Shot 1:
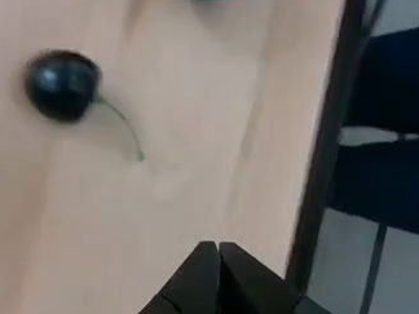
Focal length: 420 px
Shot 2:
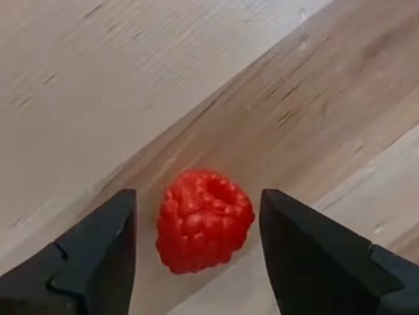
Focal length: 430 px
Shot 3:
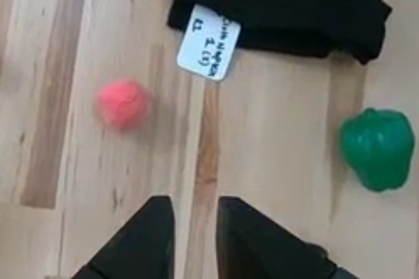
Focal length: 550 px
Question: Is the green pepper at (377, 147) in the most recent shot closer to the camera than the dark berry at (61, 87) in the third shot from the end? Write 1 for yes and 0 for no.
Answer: 0

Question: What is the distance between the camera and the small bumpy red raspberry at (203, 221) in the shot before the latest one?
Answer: around 104 mm

